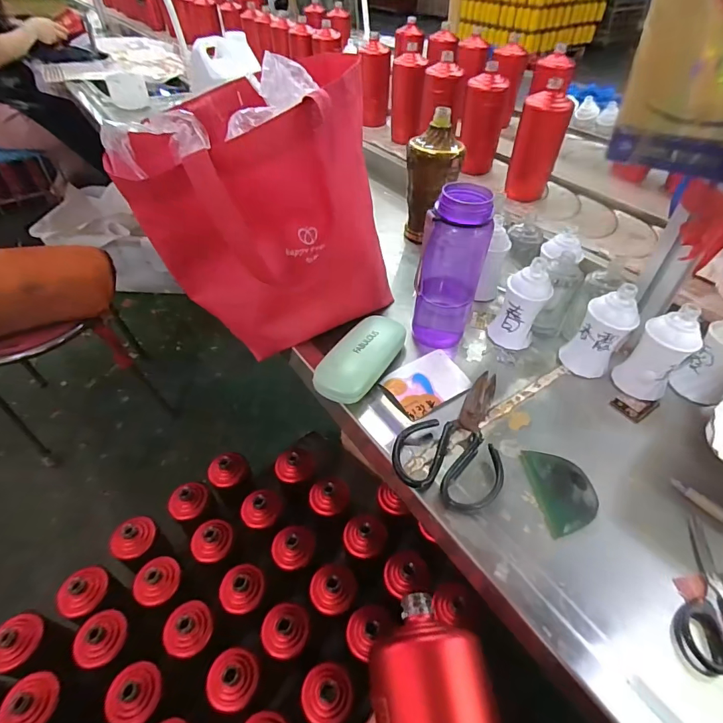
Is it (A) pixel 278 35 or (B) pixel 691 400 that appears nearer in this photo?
(B) pixel 691 400

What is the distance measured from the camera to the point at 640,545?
0.38m

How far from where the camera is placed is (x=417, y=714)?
0.28 m

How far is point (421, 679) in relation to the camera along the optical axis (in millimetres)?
288

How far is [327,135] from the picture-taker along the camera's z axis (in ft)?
1.31

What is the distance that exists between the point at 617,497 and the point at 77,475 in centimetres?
122.6

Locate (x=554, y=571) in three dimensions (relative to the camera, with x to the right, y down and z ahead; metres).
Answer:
(0.167, 0.181, 0.363)

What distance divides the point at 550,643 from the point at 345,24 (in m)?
1.71

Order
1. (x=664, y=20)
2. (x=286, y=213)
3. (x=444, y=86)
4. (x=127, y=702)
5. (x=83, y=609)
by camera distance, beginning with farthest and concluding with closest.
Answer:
1. (x=444, y=86)
2. (x=83, y=609)
3. (x=127, y=702)
4. (x=286, y=213)
5. (x=664, y=20)

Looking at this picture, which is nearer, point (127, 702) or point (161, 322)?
point (127, 702)

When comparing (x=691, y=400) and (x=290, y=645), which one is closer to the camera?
(x=691, y=400)

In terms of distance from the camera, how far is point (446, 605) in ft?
2.30

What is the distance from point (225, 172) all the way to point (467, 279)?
0.941 ft

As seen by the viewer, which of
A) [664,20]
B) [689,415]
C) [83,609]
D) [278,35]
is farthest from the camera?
[278,35]

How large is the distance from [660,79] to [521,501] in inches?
14.43

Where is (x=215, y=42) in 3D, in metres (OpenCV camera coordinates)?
(-0.296, -0.648, 0.857)

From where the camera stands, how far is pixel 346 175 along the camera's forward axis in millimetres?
442

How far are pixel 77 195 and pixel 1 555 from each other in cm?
132.8

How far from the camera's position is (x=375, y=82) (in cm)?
104.4

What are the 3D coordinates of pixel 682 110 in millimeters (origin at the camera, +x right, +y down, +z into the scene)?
(240, -188, 315)

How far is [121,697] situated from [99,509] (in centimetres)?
55.3

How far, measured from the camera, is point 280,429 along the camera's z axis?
4.286 ft

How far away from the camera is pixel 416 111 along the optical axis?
975mm
